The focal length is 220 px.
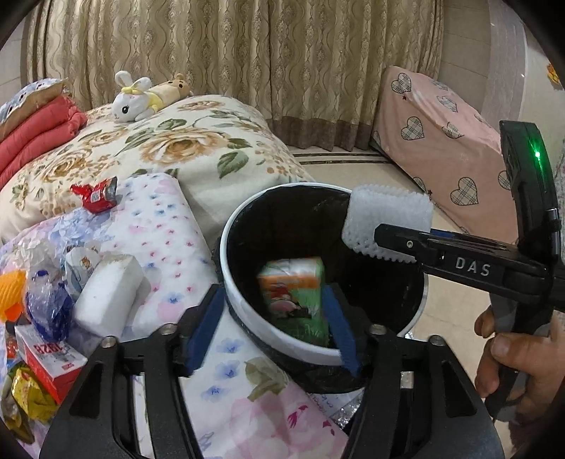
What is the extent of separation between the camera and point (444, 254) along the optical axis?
92 mm

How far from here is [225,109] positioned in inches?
22.63

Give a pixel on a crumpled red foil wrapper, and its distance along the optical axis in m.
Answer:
(95, 193), 0.231 m

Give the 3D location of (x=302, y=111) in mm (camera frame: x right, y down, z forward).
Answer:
(222, -873, 1396)

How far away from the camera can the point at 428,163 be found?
1.14 meters

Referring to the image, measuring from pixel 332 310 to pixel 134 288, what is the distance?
172 millimetres

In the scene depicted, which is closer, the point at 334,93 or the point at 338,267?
the point at 338,267

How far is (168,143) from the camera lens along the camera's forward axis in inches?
14.88

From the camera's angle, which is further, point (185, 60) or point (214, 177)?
point (185, 60)

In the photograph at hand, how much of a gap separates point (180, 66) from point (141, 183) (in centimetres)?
116.5

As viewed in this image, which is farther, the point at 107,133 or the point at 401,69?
the point at 401,69

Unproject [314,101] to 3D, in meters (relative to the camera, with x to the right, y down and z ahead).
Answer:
(0.308, -0.953, 1.362)

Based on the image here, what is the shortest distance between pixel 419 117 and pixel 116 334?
5.688 feet

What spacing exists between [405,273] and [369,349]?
164 mm

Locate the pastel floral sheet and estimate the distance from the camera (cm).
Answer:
[159,226], 24.3 cm

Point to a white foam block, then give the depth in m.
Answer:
[106, 293], 0.136 m

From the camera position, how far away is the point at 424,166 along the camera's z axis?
1.18m

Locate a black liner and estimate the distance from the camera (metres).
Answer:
(259, 238), 0.245 metres

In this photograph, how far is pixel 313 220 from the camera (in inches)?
10.91

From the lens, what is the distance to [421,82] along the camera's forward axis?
41.94 inches

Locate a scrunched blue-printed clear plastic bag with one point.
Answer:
[47,303]

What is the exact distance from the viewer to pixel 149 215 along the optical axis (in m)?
0.26
